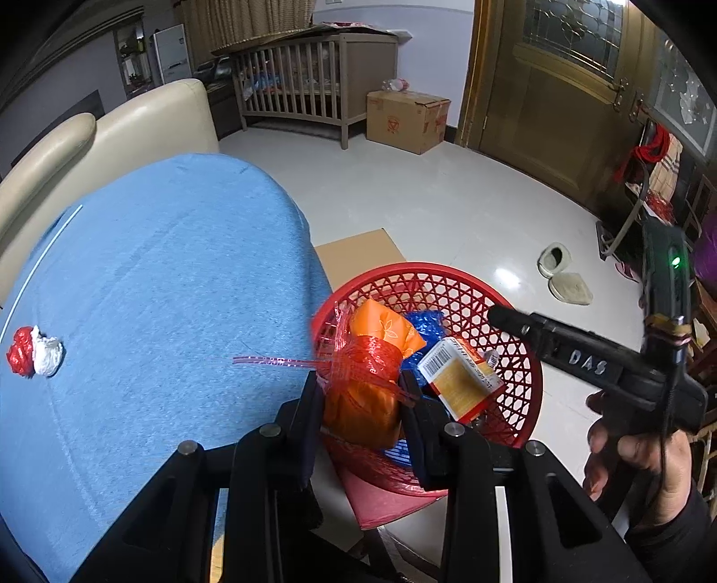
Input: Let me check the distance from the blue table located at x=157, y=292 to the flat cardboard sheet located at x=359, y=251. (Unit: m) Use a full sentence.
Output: Measured point to point, the blue table located at x=157, y=292 and the flat cardboard sheet located at x=359, y=251 are 0.341 metres apart.
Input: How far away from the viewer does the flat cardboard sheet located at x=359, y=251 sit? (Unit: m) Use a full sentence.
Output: The z-distance from the camera to the flat cardboard sheet located at x=359, y=251 is 0.484 metres.
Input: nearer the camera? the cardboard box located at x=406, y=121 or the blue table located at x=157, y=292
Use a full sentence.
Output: Of the blue table located at x=157, y=292 and the cardboard box located at x=406, y=121, the one nearer the lens is the blue table.
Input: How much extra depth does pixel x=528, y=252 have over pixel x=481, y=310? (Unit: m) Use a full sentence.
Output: The extra depth of pixel x=528, y=252 over pixel x=481, y=310 is 0.819 metres.
